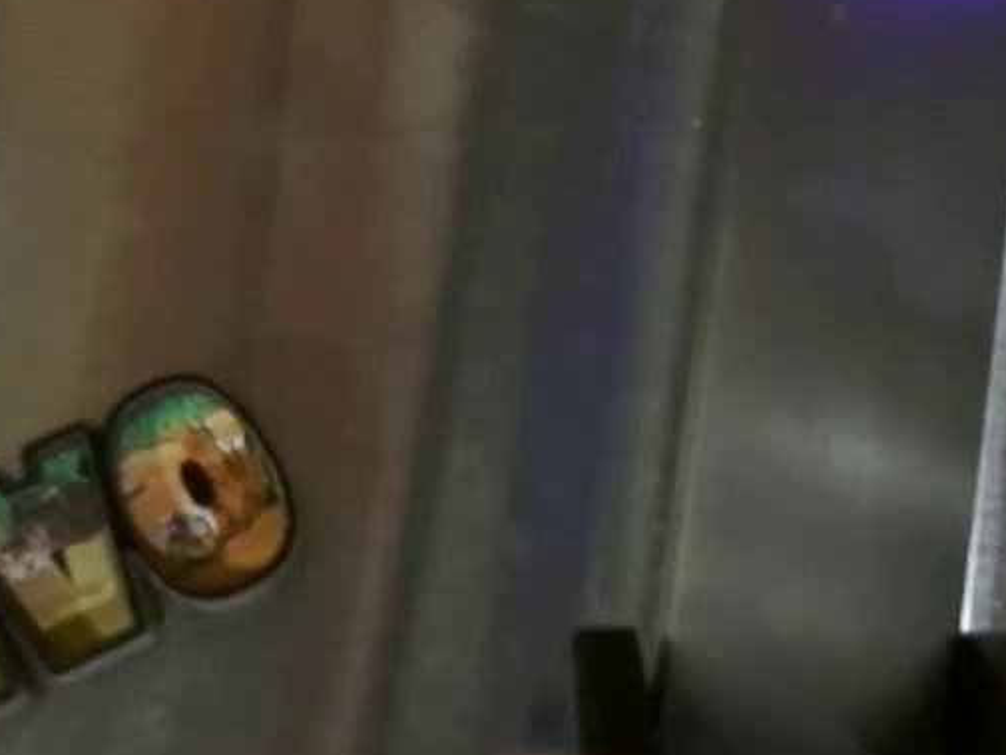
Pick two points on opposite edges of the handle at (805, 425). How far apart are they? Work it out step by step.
Physical size ≈ 3.7 cm
Endpoints: (678, 412), (981, 445)
Apparent size = √((981 − 678)² + (445 − 412)²) = 305 px
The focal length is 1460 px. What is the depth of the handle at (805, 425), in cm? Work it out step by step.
Distance from the camera = focal length × physical size / apparent size = 1460 × 3.7 / 305 = 17.7 cm
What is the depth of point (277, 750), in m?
0.208
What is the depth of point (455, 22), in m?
0.234
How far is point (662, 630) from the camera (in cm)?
17.0
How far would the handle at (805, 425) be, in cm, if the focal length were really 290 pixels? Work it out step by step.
Distance from the camera = focal length × physical size / apparent size = 290 × 3.7 / 305 = 3.5 cm
